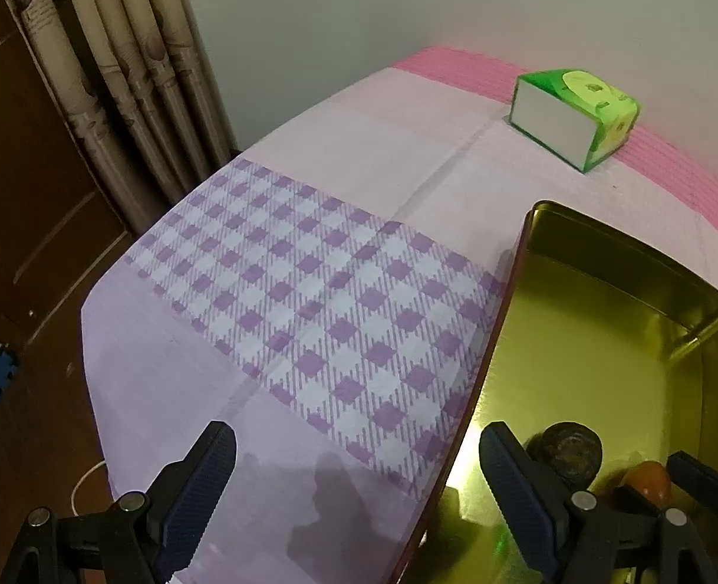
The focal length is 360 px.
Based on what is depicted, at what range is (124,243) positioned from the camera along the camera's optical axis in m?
1.05

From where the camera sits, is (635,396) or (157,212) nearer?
(635,396)

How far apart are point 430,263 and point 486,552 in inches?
6.68

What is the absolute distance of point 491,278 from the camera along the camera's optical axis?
218mm

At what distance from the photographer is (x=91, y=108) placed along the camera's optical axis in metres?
0.62

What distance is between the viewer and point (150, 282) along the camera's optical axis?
236 millimetres

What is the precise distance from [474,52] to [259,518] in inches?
24.31

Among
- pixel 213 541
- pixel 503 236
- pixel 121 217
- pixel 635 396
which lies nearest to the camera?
pixel 213 541

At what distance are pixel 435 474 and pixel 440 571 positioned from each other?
1.95 inches

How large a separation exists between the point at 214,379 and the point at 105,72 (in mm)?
866

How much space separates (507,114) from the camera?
13.40 inches

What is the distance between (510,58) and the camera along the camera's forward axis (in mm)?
426

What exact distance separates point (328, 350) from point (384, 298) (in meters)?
0.05

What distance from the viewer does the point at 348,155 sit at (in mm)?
299

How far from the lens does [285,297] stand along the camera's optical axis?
0.22 metres

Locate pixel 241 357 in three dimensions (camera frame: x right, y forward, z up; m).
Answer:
(-0.067, 0.199, -0.037)

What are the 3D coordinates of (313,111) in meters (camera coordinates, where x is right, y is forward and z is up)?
(-0.047, 0.349, 0.191)

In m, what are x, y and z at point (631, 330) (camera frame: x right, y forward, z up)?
(0.181, 0.191, -0.020)

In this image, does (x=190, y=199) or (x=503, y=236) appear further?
(x=190, y=199)

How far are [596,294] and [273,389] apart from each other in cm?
21.3

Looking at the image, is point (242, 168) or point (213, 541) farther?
point (242, 168)

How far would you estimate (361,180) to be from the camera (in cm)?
27.8

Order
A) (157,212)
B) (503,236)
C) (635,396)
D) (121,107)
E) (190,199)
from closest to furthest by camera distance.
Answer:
(635,396) → (503,236) → (190,199) → (121,107) → (157,212)
